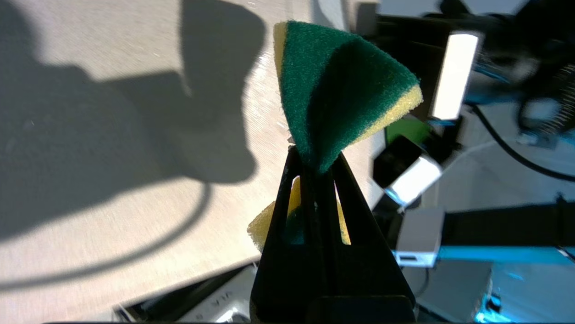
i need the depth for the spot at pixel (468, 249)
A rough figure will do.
444 mm
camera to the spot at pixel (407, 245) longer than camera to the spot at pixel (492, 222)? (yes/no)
yes
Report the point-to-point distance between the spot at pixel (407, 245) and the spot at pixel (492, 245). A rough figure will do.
129 mm
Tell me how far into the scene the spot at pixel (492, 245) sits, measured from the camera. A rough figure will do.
417 mm
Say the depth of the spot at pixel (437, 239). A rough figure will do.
481 mm
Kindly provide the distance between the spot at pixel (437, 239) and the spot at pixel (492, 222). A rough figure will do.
84 mm
